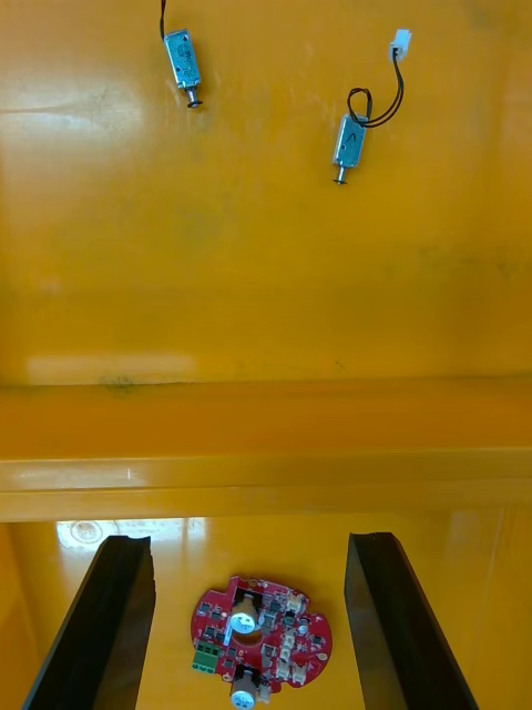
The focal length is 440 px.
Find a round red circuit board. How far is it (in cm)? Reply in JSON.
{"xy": [261, 643], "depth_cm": 27.9}
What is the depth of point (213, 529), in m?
0.263
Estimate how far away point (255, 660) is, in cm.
28.3
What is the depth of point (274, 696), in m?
0.307
